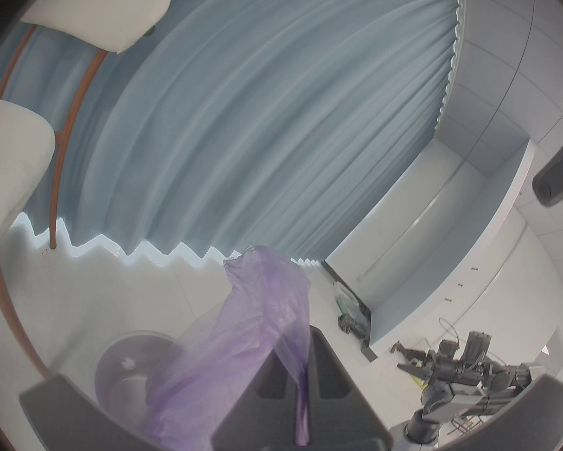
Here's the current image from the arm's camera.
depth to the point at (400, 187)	2.3 meters.
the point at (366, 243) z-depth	2.4 meters.
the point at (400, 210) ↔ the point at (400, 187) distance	0.4 meters.
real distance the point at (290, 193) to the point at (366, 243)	1.8 meters.
